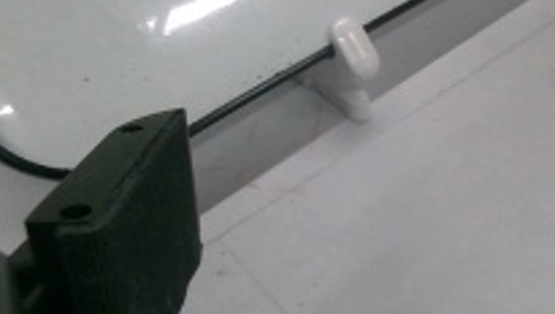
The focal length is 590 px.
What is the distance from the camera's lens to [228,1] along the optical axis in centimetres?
19.1

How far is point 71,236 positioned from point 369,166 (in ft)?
0.484

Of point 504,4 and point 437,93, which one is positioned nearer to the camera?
point 437,93

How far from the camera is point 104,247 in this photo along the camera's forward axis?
77 millimetres

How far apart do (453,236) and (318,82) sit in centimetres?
8.0

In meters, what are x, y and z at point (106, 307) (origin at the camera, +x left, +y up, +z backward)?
(0.022, -0.020, -0.078)

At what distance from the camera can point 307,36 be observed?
20.1 cm

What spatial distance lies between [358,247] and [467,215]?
0.041 meters

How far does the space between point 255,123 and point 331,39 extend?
0.146ft

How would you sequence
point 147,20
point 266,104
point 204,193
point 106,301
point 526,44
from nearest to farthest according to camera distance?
point 106,301 < point 147,20 < point 204,193 < point 266,104 < point 526,44

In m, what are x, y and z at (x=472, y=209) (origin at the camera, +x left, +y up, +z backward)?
(-0.068, -0.018, -0.198)

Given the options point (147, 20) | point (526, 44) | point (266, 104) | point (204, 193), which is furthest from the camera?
point (526, 44)

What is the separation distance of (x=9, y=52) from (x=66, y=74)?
1.4cm

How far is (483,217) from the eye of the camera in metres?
0.195

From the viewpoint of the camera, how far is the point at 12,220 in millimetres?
202

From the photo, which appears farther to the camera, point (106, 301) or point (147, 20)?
point (147, 20)

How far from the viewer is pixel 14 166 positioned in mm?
164

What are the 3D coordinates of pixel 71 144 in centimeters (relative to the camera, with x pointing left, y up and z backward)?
(5.5, 0.3, -16.9)

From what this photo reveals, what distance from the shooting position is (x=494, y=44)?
25.4 cm

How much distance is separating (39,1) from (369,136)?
0.115 meters

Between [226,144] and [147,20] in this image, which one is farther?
[226,144]

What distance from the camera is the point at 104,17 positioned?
17.6 centimetres

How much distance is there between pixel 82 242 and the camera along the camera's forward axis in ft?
0.249
